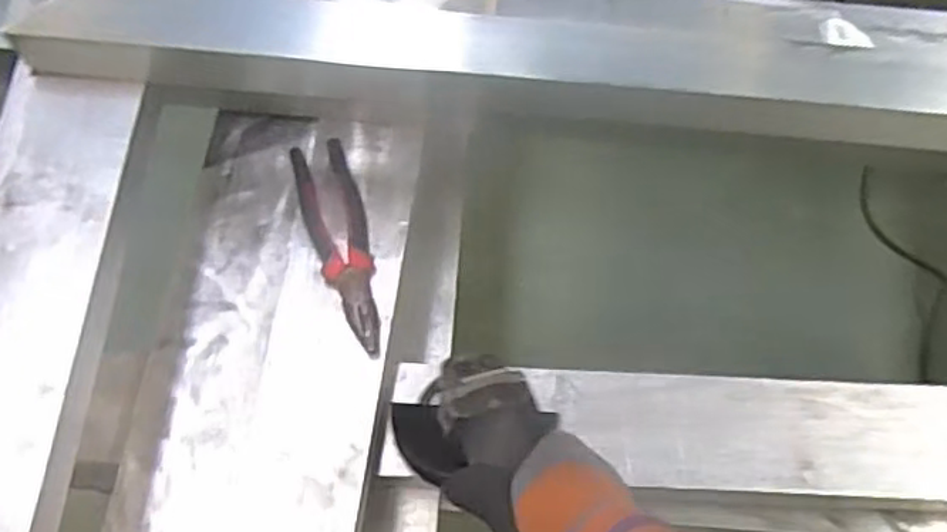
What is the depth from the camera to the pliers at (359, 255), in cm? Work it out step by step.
Edges: (301, 149), (360, 344)
True span parallel to the image plane ≈ 17.9 cm
Apparent span = sqrt((360 - 301)^2 + (344 - 149)^2) = 204 px
Focal length ≈ 850 px
Distance from the camera = focal length * true span / apparent span = 850 * 17.9 / 204 = 74.6 cm
